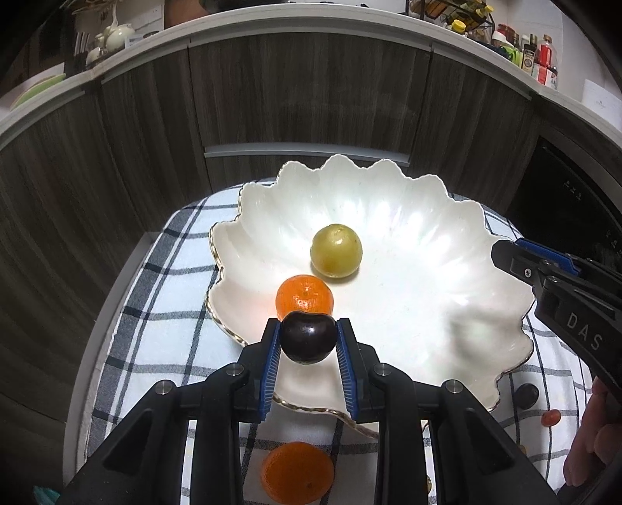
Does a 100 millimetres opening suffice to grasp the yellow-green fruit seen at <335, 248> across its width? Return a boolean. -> True
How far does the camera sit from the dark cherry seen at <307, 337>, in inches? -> About 4.2 inches.
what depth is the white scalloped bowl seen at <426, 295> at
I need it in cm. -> About 21.5 centimetres.
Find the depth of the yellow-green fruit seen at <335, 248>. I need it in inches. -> About 7.7 inches.
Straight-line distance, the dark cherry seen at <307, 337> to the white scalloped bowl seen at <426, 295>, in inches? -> About 6.3 inches.
